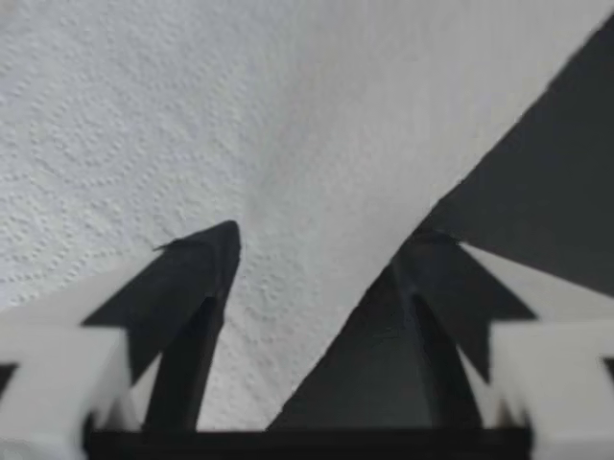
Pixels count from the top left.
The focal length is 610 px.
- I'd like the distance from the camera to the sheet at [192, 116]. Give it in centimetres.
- about 17.8 centimetres
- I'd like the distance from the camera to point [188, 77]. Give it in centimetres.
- about 17.6 centimetres
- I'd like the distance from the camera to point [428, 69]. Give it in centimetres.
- about 18.2 centimetres
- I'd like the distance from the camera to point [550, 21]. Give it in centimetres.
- about 18.4 centimetres
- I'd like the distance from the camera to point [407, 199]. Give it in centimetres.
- about 18.6 centimetres
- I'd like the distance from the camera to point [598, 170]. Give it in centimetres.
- about 19.2 centimetres
